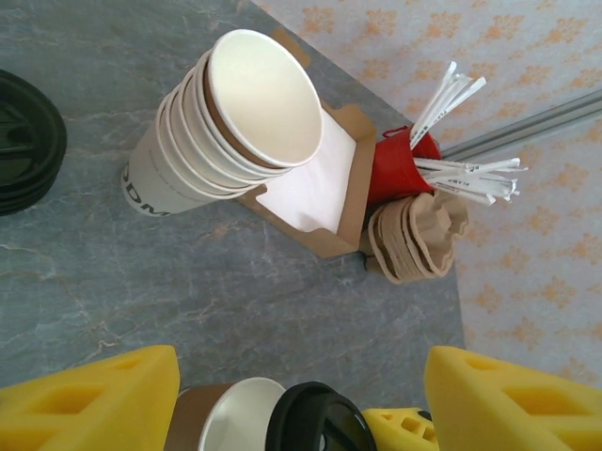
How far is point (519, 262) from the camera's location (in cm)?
72.9

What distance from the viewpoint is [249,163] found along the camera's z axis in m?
0.21

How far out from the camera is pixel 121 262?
0.31 m

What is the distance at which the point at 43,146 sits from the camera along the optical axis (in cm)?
24.6

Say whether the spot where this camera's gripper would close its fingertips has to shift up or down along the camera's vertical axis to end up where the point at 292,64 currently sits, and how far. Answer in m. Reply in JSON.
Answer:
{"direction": "up", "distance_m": 0.142}

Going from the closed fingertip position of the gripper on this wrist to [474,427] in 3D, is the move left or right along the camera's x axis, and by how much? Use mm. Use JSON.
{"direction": "right", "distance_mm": 33}

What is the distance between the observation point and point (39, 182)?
23.8 cm

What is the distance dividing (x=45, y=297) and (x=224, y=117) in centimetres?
19.9

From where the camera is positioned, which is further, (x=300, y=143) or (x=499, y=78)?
(x=499, y=78)

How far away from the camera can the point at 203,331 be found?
35.0 cm

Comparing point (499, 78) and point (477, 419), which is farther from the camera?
point (499, 78)

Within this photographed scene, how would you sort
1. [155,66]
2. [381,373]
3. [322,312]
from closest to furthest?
[155,66], [322,312], [381,373]

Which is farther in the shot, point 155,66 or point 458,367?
point 155,66

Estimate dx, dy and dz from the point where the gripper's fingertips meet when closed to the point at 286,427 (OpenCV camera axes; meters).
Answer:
(-0.007, 0.076, 0.107)

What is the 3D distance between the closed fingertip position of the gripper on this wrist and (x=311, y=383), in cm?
15.3

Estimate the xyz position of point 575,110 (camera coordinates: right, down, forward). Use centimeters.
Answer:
(53.1, -22.1, 69.8)

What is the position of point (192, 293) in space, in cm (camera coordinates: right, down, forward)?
(-9.9, 6.4, 35.2)

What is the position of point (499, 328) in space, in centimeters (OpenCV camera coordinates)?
(40.2, 20.2, 72.6)

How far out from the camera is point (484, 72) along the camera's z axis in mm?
646

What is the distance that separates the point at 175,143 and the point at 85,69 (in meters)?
0.18

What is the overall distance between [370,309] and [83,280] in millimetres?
374

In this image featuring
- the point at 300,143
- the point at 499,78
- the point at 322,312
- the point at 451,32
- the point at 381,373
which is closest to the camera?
the point at 300,143

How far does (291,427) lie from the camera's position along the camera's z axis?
20.1 centimetres

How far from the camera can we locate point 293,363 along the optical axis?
1.363 ft

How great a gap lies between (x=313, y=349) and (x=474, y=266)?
510 millimetres

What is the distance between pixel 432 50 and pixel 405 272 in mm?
377

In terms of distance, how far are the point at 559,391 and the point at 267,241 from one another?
371mm
